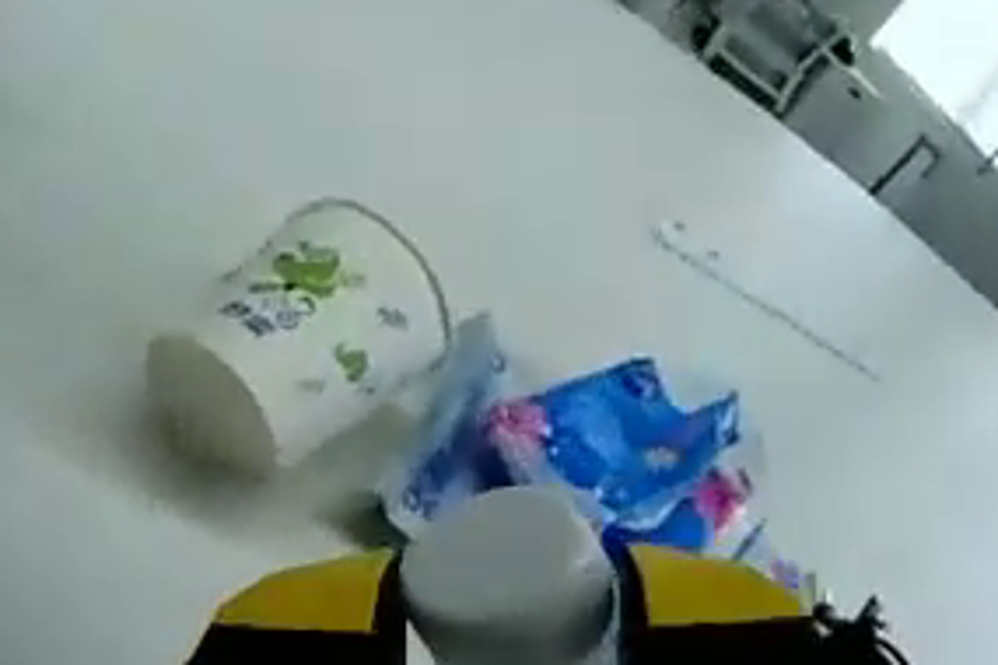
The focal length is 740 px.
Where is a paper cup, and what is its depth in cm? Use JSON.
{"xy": [288, 337], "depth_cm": 19.3}
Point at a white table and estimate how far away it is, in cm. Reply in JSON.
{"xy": [1, 554], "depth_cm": 14.7}
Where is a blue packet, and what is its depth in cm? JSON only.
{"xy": [604, 449], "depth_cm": 27.9}
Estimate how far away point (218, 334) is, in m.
0.183
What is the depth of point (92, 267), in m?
0.232
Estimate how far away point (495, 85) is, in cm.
54.8
